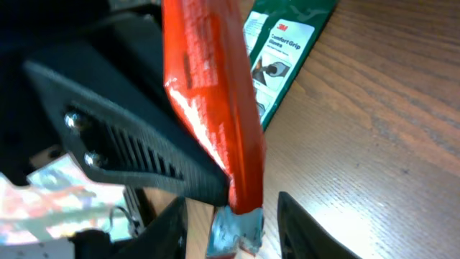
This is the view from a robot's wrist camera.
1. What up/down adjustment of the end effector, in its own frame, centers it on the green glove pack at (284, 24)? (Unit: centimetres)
The up/down move of the end effector in its own frame that lines it up with the green glove pack at (284, 24) is 6.9 cm up.
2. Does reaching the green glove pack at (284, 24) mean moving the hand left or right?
To line up with the green glove pack at (284, 24), the gripper must shift right.
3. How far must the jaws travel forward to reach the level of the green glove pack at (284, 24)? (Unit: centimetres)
In the pointing direction, the distance still to close between the jaws and the green glove pack at (284, 24) is 26.2 cm.
